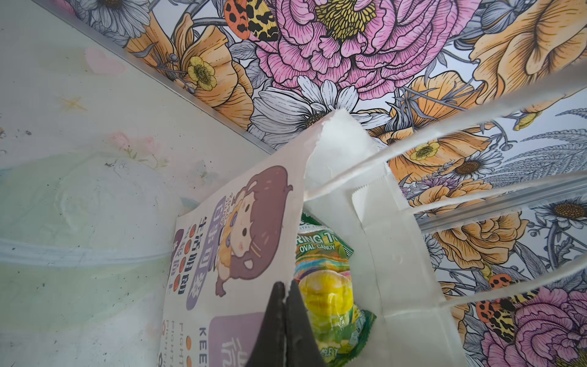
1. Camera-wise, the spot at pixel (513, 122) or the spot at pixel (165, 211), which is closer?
the spot at pixel (165, 211)
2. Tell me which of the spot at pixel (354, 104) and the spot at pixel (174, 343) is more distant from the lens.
the spot at pixel (354, 104)
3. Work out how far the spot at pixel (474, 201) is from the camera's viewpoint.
65.9 centimetres
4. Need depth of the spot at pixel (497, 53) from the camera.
34.5 centimetres
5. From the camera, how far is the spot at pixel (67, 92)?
28.7 centimetres
